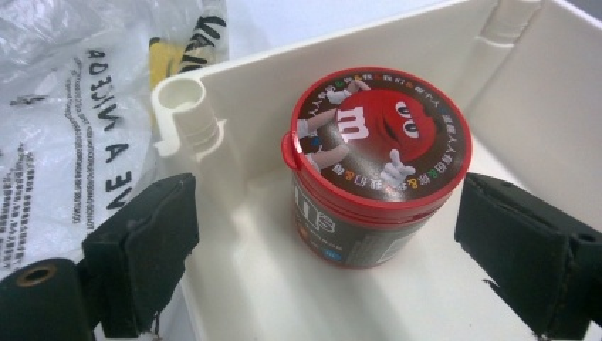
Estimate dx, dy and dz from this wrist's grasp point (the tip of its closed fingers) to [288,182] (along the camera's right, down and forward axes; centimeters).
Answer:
(-1.5, -0.2, 6.6)

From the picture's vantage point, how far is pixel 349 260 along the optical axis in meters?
0.141

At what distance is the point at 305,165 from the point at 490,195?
0.175 ft

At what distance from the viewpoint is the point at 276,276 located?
0.152 m

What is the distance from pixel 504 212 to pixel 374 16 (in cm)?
24.5

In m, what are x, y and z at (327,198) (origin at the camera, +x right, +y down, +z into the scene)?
(0.009, 0.009, 0.102)

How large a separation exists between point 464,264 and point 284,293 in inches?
3.67

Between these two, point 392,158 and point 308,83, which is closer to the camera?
point 392,158

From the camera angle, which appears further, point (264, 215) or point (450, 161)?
point (264, 215)

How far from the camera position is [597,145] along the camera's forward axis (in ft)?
0.486

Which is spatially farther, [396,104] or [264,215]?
[264,215]

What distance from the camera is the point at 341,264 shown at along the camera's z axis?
149 millimetres

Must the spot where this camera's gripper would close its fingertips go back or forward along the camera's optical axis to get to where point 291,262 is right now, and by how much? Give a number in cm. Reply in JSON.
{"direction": "forward", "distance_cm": 4.4}

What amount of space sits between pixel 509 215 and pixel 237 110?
104mm

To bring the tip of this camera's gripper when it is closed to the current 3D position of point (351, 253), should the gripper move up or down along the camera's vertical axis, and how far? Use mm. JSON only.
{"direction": "down", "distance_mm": 27}

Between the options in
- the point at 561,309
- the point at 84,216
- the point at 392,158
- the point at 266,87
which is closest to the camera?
the point at 561,309

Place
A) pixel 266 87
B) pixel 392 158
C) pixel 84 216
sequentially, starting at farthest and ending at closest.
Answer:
pixel 84 216, pixel 266 87, pixel 392 158

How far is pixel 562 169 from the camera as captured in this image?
0.164 meters

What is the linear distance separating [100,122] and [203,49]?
0.087 meters

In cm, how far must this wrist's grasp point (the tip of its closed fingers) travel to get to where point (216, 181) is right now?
4.9

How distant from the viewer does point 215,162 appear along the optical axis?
127 mm

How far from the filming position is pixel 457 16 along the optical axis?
150 millimetres

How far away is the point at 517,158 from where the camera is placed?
0.184 meters

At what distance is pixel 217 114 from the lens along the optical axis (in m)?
0.129

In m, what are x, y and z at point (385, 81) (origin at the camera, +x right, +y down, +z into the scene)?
(0.033, -0.035, 0.120)

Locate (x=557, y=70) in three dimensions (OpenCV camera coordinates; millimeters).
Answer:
(129, -50, 153)

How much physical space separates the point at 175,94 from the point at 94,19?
18.6 centimetres
